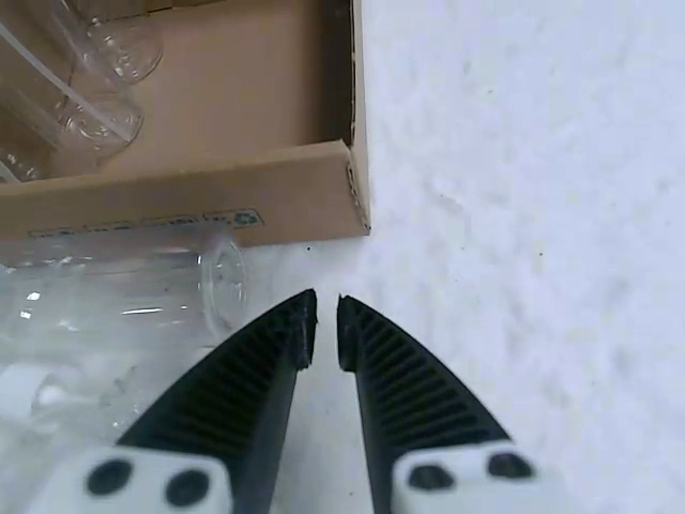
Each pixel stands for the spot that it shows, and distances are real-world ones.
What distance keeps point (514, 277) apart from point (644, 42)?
127 millimetres

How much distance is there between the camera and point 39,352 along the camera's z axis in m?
0.18

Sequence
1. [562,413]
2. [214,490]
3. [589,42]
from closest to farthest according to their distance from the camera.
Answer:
1. [214,490]
2. [562,413]
3. [589,42]

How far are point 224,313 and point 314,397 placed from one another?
43 mm

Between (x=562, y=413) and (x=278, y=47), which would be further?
(x=278, y=47)

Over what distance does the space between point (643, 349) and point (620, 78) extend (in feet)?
0.38

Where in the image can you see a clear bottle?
[118,296]

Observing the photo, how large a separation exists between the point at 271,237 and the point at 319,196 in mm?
37

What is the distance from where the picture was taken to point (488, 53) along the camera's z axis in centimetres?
21.9

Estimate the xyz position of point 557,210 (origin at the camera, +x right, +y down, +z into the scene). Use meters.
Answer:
(0.075, -0.017, 0.178)

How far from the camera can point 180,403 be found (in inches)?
3.72

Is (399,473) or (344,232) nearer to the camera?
(399,473)

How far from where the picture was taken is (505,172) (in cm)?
18.9

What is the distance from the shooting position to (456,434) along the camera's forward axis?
0.09 meters

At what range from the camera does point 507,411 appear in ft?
0.49

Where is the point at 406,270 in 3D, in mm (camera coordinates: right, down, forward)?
(20, 5, 177)

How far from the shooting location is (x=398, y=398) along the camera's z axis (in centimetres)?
10.0

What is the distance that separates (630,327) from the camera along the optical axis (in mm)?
156
